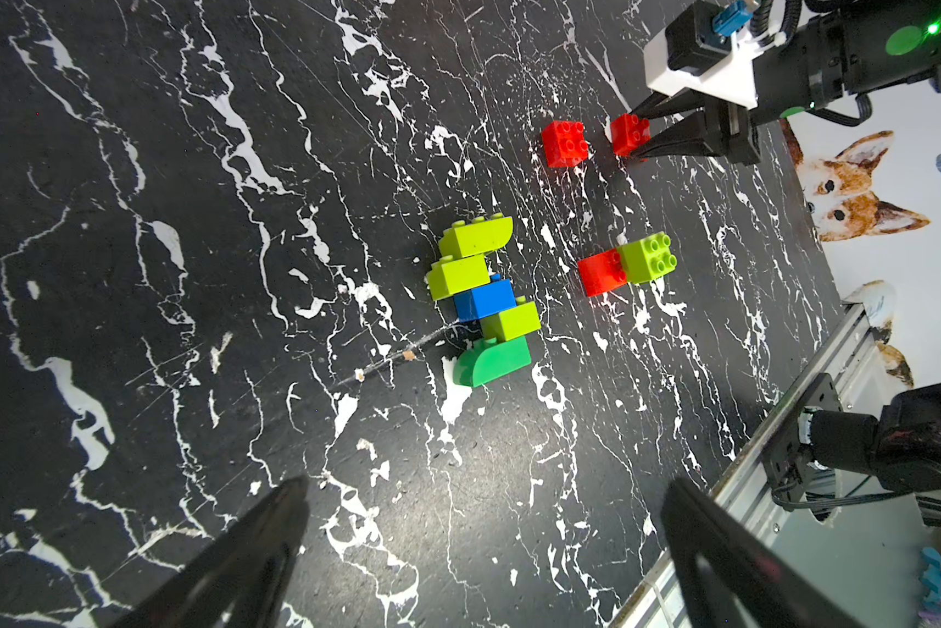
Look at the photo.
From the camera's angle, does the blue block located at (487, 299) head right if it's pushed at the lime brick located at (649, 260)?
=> yes
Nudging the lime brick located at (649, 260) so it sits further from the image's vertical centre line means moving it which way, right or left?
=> right
